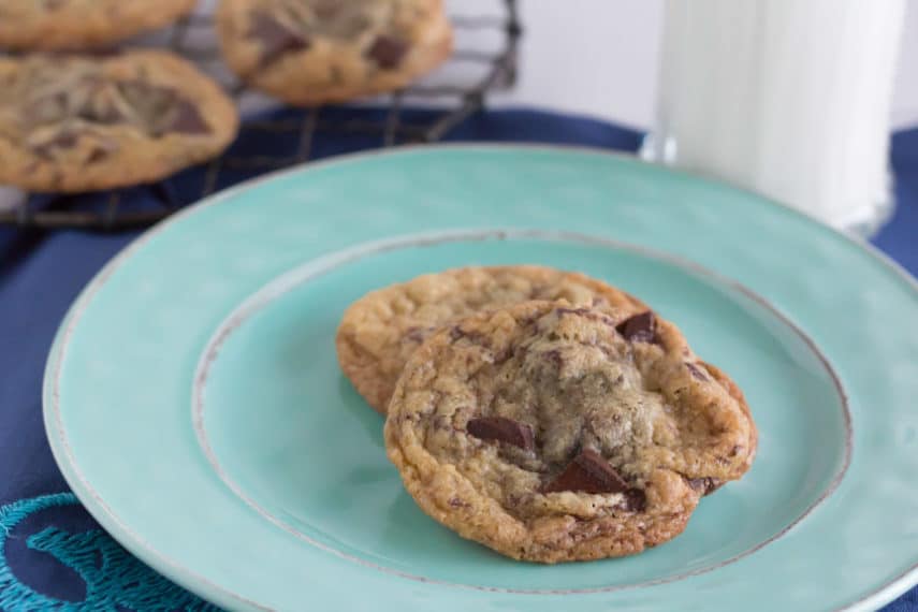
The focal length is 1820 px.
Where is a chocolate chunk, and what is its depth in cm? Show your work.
Location: (587, 476)
Endpoints: (542, 487), (620, 476)
Span in pixels = √((620 - 542)² + (487 - 476)²) = 79 px
Physical span ≈ 1.7 cm
Depth = focal length × physical span / span in pixels = 1820 × 1.7 / 79 = 39.2 cm
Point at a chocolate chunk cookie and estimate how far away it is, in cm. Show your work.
Location: (566, 431)
Endpoints: (385, 424), (756, 437)
Span in pixels = √((756 - 385)² + (437 - 424)²) = 371 px
Physical span ≈ 8.4 cm
Depth = focal length × physical span / span in pixels = 1820 × 8.4 / 371 = 41.2 cm
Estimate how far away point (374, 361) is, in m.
0.461
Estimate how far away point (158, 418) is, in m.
0.444
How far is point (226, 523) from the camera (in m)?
0.407
